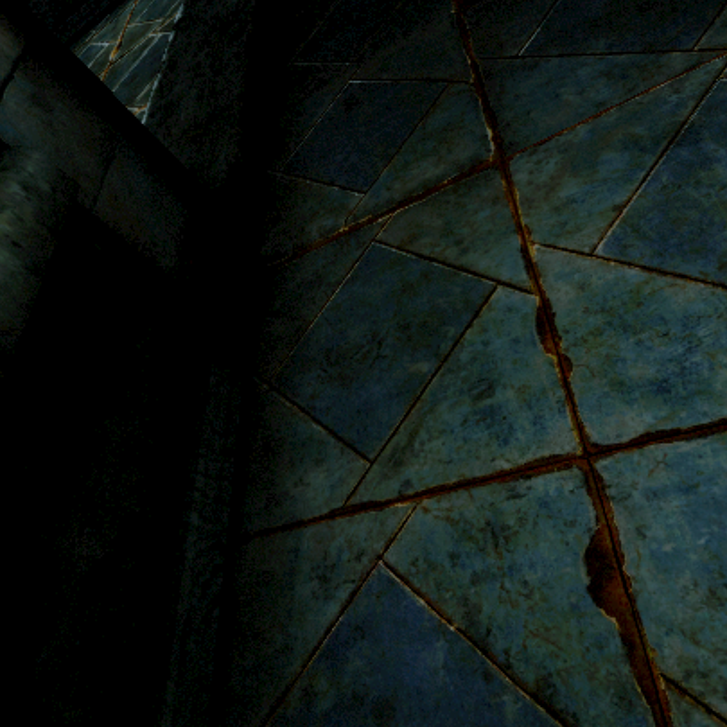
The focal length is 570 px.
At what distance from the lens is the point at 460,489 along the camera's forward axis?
1.26 meters

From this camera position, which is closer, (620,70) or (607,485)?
(607,485)

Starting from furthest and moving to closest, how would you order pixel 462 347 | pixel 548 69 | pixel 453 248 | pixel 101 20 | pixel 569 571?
1. pixel 101 20
2. pixel 548 69
3. pixel 453 248
4. pixel 462 347
5. pixel 569 571

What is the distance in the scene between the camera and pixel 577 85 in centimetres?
174

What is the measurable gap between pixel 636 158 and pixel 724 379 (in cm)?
65

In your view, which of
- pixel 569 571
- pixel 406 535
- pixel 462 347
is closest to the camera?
pixel 569 571

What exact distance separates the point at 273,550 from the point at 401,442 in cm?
42

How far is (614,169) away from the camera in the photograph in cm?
148

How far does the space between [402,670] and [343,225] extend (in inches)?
52.3

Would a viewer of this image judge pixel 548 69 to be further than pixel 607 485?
Yes

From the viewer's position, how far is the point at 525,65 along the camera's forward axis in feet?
6.29

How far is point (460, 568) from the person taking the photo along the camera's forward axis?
3.86ft

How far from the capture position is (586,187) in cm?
150

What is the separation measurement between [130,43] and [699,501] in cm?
577

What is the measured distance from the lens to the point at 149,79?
420 centimetres

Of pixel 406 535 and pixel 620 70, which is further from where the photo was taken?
pixel 620 70

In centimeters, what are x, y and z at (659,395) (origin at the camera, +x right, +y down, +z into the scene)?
(57, 6, 115)

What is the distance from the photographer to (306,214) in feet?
6.73

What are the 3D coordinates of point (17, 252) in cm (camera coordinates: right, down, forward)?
(-71, -23, 115)

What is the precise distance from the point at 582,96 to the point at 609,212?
0.51m

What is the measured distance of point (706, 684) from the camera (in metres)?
0.90

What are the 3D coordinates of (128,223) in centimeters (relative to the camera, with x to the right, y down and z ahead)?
(-72, -43, 171)

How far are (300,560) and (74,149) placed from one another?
1303mm
